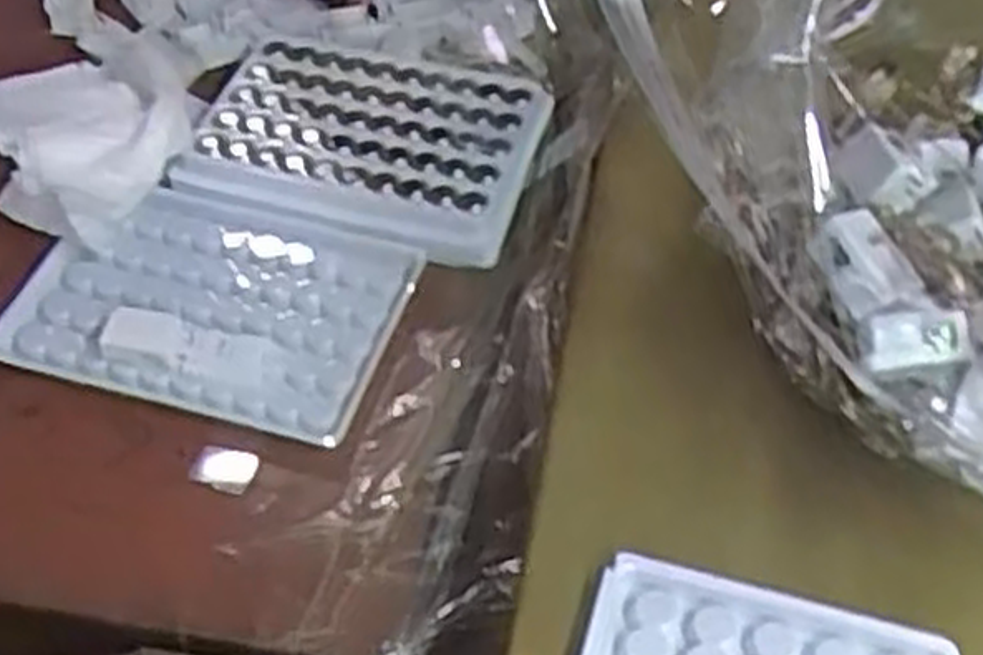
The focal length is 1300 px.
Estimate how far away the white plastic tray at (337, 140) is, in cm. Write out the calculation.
Edges: (209, 104), (523, 194)
Physical size ≈ 12.8 cm
Apparent size = √((523 - 209)² + (194 - 104)²) = 327 px
Depth = focal length × physical size / apparent size = 1300 × 12.8 / 327 = 50.9 cm
